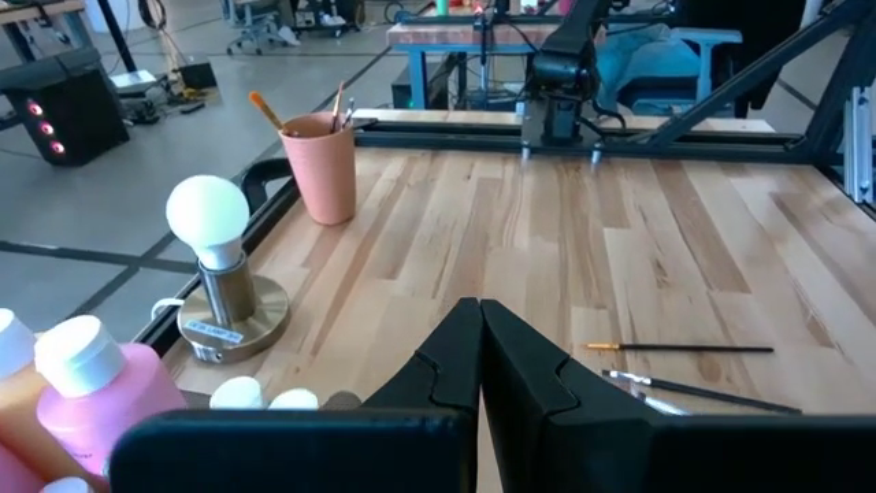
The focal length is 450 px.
Looking from the camera, where would a wedge on the pink bottle at (111, 389) stop it from drifting sideways into the cup, left or right?
(a) right
(b) left
-> a
If this shot were displayed unmirrored, unlike a selfie preview, is the pink bottle at (111, 389) on the right or left of the cup?
(a) right
(b) left
-> b
In a nearest-first ordering of the cup and the pink bottle at (111, 389) by distance from the camera, would placing the pink bottle at (111, 389) first be wrong or correct?
(a) wrong
(b) correct
-> b
